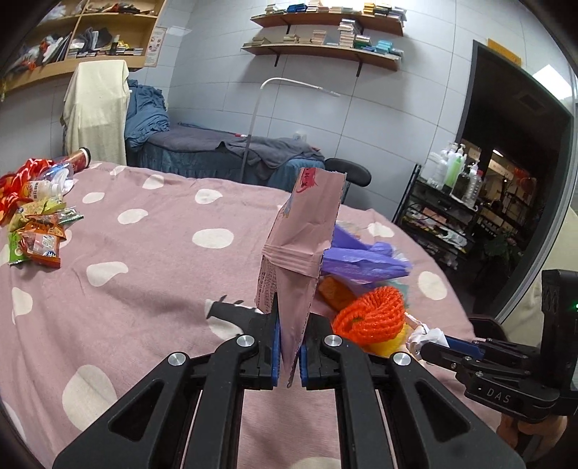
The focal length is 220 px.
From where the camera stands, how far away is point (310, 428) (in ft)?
0.413

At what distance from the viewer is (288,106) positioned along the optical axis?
4.822 ft

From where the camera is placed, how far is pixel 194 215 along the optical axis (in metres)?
0.414

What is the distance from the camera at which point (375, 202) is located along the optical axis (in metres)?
1.415

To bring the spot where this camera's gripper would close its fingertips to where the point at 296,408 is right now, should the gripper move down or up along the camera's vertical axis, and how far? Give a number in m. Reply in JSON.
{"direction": "down", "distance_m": 0.098}

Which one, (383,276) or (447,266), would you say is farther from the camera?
(447,266)

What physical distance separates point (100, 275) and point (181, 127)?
7.013ft

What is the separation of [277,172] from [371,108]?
83.7cm

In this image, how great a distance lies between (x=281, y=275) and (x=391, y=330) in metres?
0.157

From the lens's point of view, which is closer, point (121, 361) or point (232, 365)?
point (232, 365)

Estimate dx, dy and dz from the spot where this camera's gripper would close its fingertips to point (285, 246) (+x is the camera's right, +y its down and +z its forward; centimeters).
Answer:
(-0.2, -3.3, -3.6)

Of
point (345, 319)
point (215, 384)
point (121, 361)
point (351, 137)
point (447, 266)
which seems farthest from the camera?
point (351, 137)

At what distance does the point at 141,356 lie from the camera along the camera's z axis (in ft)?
0.496

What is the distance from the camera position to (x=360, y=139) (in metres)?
1.315

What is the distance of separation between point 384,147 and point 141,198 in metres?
1.363

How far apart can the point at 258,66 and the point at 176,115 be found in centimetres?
128.1

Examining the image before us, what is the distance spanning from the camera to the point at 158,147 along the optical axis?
124.8 cm

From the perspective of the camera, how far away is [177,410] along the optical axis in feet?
0.145

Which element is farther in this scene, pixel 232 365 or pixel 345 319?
pixel 345 319

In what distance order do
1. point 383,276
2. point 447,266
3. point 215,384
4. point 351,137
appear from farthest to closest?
point 351,137 → point 447,266 → point 383,276 → point 215,384

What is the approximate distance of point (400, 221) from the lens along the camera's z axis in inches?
31.83

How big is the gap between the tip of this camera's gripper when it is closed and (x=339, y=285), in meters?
0.197

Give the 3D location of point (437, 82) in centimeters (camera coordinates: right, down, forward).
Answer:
(93.0, -100.7, 88.9)

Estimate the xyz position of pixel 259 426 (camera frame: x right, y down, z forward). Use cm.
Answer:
(-2.3, 13.9, 12.3)

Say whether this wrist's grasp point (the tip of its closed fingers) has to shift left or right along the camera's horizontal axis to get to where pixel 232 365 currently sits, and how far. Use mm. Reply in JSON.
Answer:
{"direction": "left", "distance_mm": 18}

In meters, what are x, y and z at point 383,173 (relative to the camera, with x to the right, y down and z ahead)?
(0.611, -0.450, 1.322)

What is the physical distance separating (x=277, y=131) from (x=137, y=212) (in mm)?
1464
